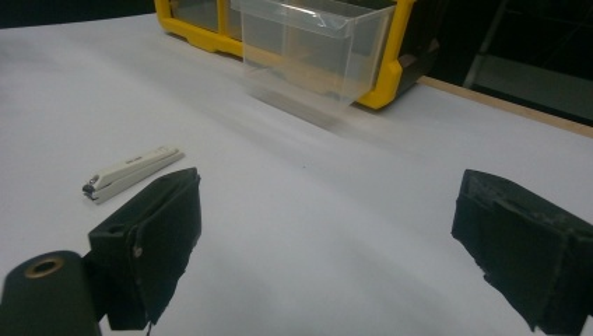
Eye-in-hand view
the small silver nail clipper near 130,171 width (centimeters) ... 1.5
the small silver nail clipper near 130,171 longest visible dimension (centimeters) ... 6.8
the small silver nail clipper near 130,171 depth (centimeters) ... 20.9
